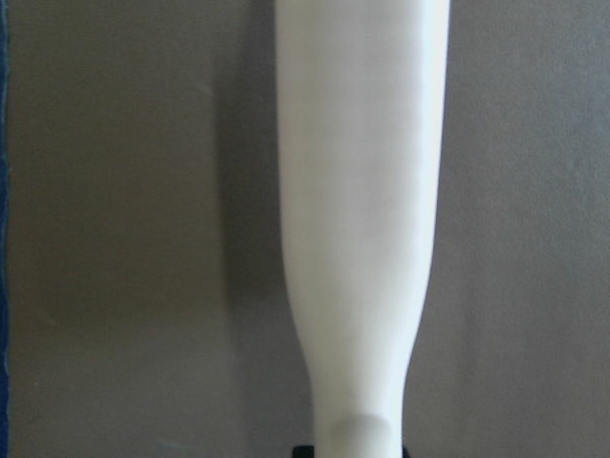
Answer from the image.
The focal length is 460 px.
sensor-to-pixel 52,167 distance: 17.7 cm
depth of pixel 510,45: 17.5 cm
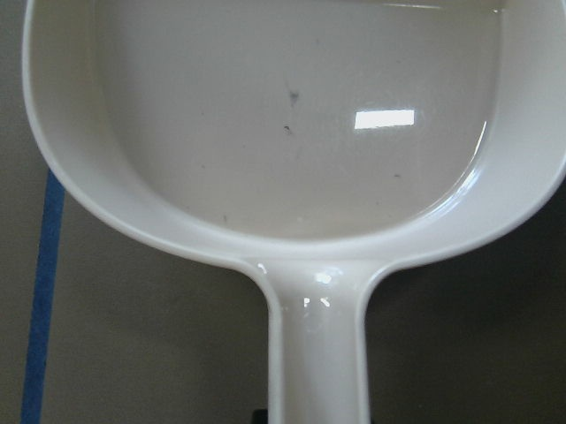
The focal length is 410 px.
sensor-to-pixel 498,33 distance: 20.9 cm
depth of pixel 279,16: 20.6 cm
